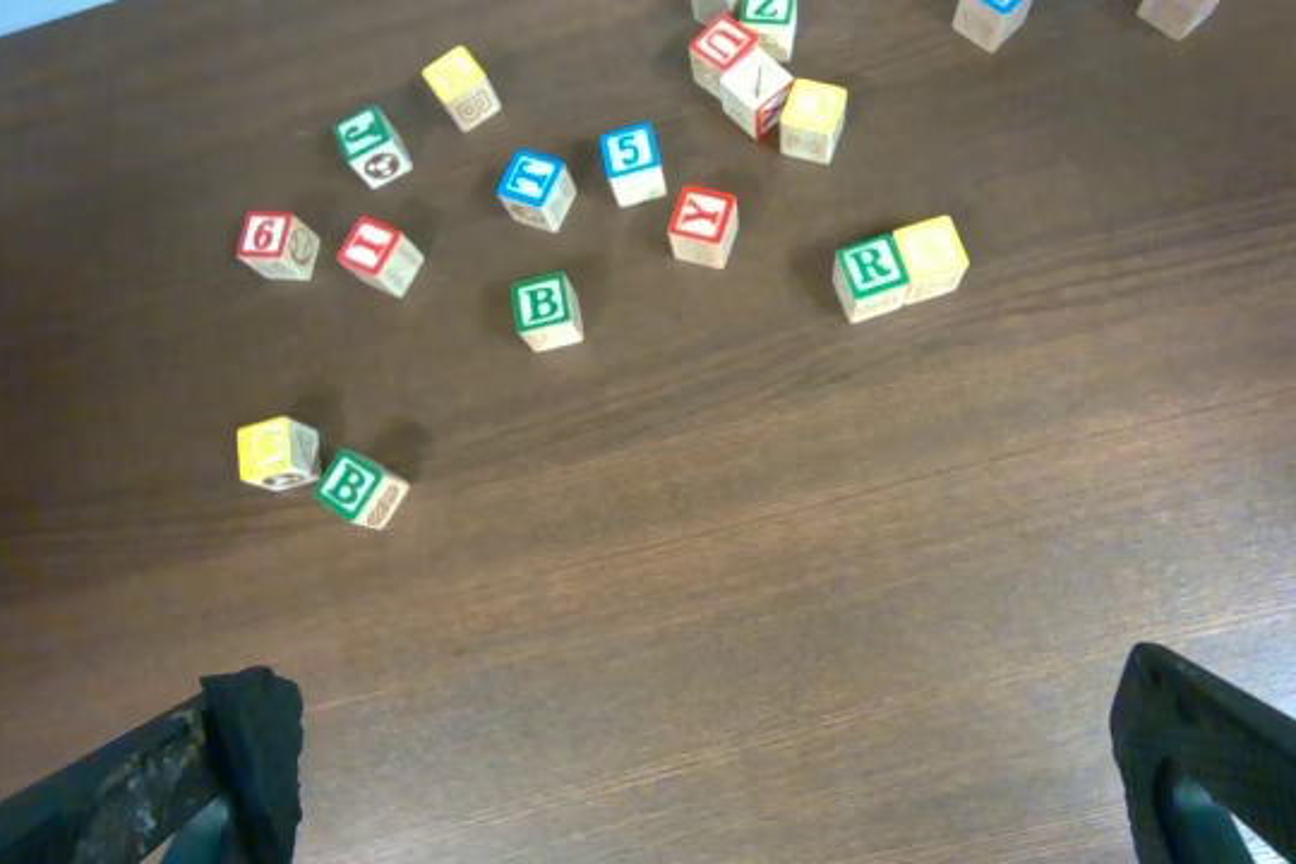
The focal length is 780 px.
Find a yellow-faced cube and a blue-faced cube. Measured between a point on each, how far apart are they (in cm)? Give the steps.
Yellow-faced cube: pixel (930, 243), depth ≈ 39.8 cm
Blue-faced cube: pixel (534, 183), depth ≈ 43.7 cm
Offset in the image plane ≈ 21.4 cm
Depth offset = 43.7 − 39.8 = 3.9 cm
Total distance = √(offset in the image plane² + depth offset²) = √(21.4² + 3.9²) = 21.8 cm
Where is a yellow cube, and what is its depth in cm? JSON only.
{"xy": [454, 75], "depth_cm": 46.5}
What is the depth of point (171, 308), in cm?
48.5
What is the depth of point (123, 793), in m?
0.07
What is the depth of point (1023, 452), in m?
0.40
